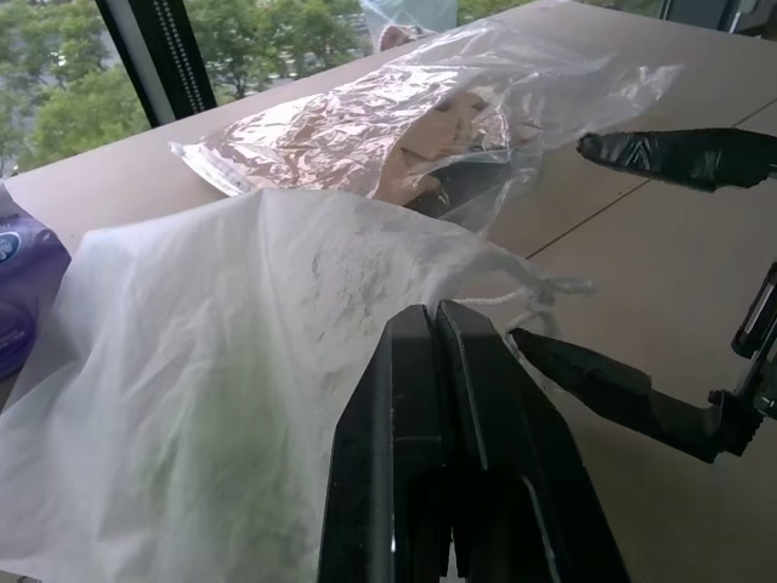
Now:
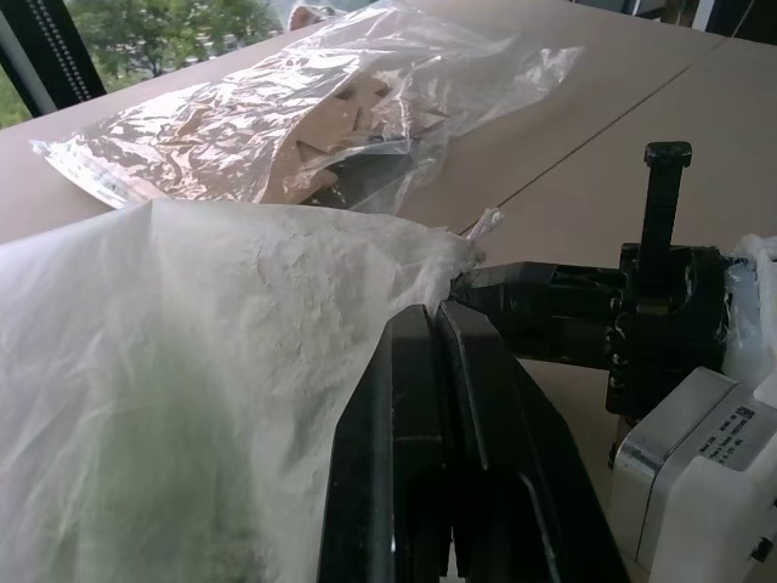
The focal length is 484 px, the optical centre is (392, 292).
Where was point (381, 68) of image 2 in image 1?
[476, 84]
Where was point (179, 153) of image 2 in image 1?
[295, 156]
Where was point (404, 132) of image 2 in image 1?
[504, 143]
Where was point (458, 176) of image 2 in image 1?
[553, 186]
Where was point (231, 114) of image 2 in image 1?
[341, 123]
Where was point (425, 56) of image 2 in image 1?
[522, 73]
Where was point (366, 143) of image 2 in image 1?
[466, 152]
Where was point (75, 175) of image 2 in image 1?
[207, 173]
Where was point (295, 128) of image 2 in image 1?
[403, 136]
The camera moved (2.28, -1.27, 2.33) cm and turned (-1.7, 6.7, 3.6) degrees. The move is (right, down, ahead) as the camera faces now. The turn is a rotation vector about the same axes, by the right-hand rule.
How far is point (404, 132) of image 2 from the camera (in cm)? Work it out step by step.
In image 1: (504, 143)
Lens distortion: small
Without the rotation = (504, 143) rotated by (1.7, -6.7, -3.6) degrees = (437, 125)
Shift in x = 437 - 404 = 33 px
Pixels from centre = 437 - 392 = 45 px
Depth = (focal length * move right - pixels from centre * move ahead) / shift = (484 * 2.28 - 45 * 2.33) / 33 = (1103.52 - 104.85) / 33 = 998.67 / 33 = 30.3 cm
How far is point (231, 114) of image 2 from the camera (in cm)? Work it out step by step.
In image 1: (341, 123)
Lens distortion: small
Without the rotation = (341, 123) rotated by (1.7, -6.7, -3.6) degrees = (271, 108)
Shift in x = 271 - 231 = 40 px
Pixels from centre = 271 - 392 = -121 px
Depth = (focal length * move right - pixels from centre * move ahead) / shift = (484 * 2.28 - (-121) * 2.33) / 40 = (1103.52 - (-281.93)) / 40 = 1385.45 / 40 = 34.6 cm
